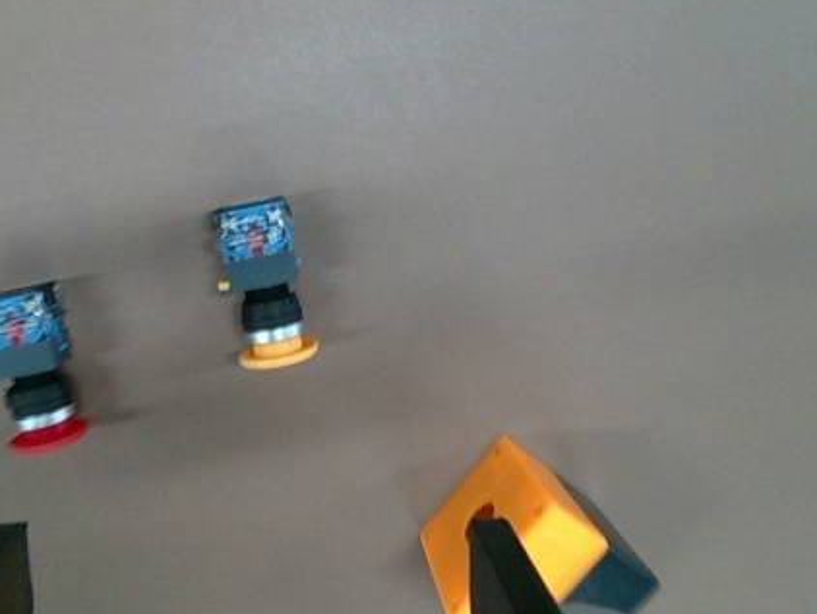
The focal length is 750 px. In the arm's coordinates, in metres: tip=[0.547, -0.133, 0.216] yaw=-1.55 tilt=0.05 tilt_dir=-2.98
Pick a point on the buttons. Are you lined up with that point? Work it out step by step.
Buttons: pixel (279, 351)
Where the gripper would land: (268, 318)
Offset right in the image ≈ 0.005 m
Offset up in the image ≈ -0.016 m
Image right, in the arm's axes = (cos(yaw), sin(yaw)) = (cos(-1.55), sin(-1.55)) = (0.021, -1.000)
Image up, in the arm's axes = (-sin(yaw), cos(yaw)) = (1.000, 0.021)
Move = offset right * image right + offset up * image up = 0.005 * (0.021, -1.000) + (-0.016) * (1.000, 0.021) = (-0.016, -0.005) m
Goal = tip + move = (0.547, -0.133) + (-0.016, -0.005) = (0.531, -0.138) m
Length of the move = sqrt((-0.016)^2 + (-0.005)^2) = 0.017 m
Lined up (within 0.02 m)? 0.017 < 0.02, so yes
